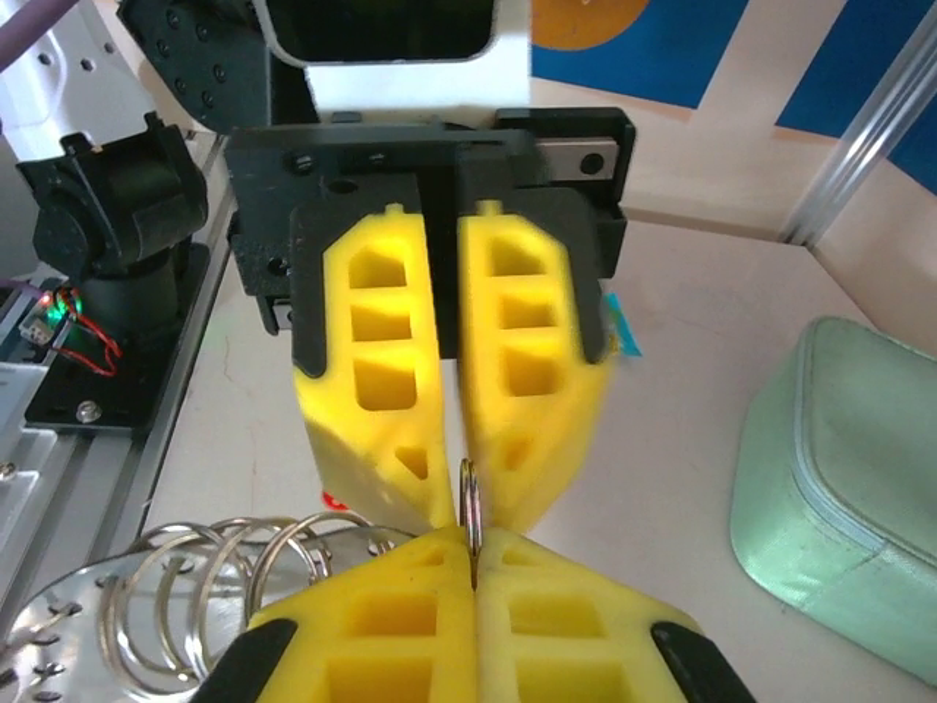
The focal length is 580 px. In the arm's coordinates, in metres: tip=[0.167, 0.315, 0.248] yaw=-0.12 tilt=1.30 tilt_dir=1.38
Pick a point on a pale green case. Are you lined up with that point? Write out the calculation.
Pale green case: pixel (835, 501)
Going straight down, the gripper lands: below the picture
Offset right in the picture ≈ 0.248 m
Offset up in the picture ≈ 0.137 m
Picture right, in the arm's axes = (cos(yaw), sin(yaw)) = (cos(-0.12), sin(-0.12)) = (0.993, -0.120)
Picture up, in the arm's axes = (-sin(yaw), cos(yaw)) = (0.120, 0.993)
Move = offset right · picture right + offset up · picture up = 0.248 · (0.993, -0.120) + 0.137 · (0.120, 0.993) = (0.263, 0.106) m
New position = tip + move = (0.167, 0.315) + (0.263, 0.106) = (0.430, 0.421) m
Length of the move = √(0.263² + 0.106²) = 0.284 m
Lined up (within 0.02 m)? 0.284 ≥ 0.02, so no
